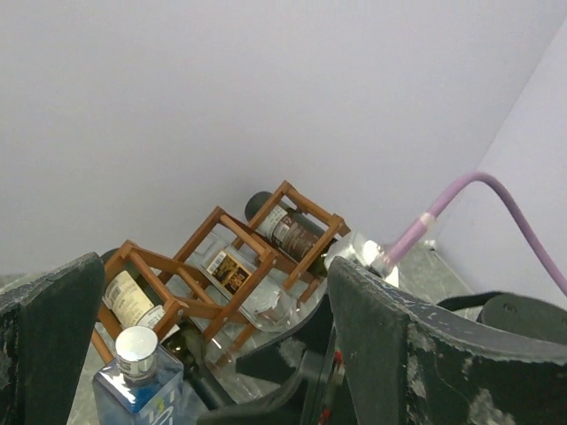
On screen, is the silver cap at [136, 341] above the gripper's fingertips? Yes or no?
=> No
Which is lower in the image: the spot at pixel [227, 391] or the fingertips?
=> The spot at pixel [227, 391]
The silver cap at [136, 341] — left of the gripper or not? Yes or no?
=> Yes
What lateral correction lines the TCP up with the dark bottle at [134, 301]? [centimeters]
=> 12.2 cm left
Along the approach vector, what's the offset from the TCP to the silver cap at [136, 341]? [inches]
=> 1.3 in
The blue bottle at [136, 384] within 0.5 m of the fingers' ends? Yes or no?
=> Yes
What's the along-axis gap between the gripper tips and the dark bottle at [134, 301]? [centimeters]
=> 14.6 cm
